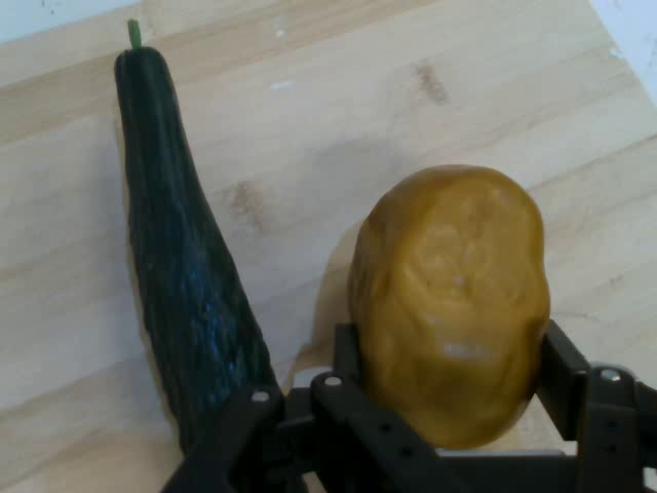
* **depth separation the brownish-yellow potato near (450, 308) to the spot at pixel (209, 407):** 38 mm
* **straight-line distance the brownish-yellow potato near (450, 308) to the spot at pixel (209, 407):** 85 mm
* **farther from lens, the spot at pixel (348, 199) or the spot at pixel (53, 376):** the spot at pixel (348, 199)
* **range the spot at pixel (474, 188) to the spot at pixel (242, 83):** 132 mm
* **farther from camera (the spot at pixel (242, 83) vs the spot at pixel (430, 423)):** the spot at pixel (242, 83)
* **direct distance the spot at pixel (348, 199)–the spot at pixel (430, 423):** 115 mm
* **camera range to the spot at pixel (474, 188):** 170 mm
